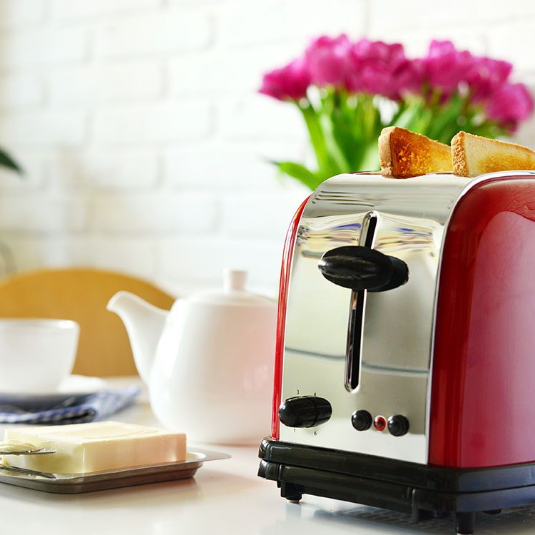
the browned toast crust at pixel (x=494, y=156) distance to camera:
102.6 centimetres
longest side of the block of butter:
11.9 centimetres
farther from lens, the white plate at pixel (x=18, y=397) or the butter dish:
the white plate
nearer the camera, the white cup or the block of butter:
the block of butter
